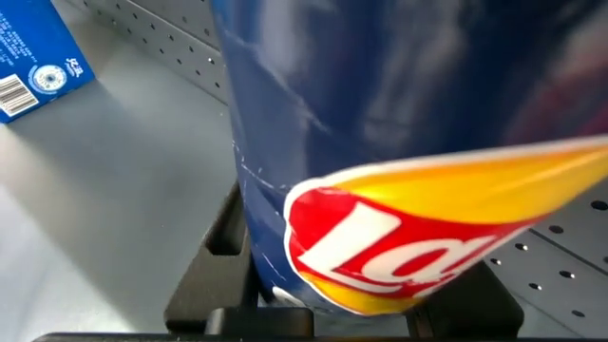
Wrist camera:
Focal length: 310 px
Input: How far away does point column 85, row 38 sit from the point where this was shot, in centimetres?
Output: 31.8
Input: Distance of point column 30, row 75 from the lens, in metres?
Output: 0.245
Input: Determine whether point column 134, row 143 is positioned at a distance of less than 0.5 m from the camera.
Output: Yes
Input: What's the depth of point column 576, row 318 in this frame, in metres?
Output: 0.176
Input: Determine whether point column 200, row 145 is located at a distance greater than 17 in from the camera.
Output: No
